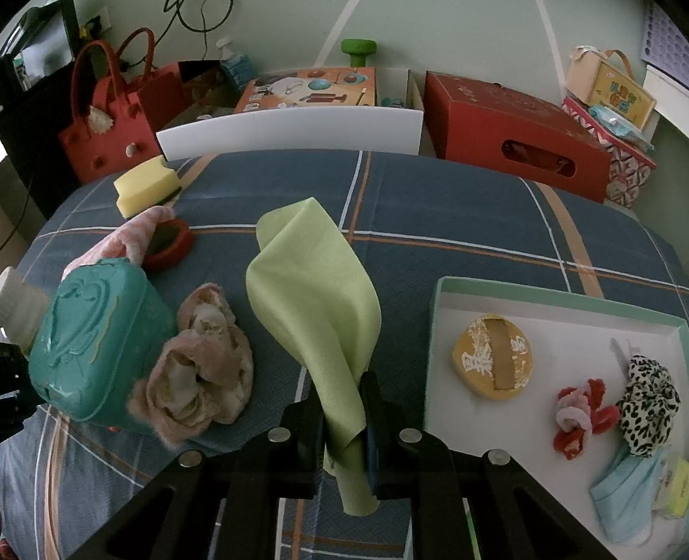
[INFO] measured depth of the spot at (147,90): 12.4 in
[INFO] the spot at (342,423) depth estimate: 3.5 in
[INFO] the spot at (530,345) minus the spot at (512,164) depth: -8.3 in
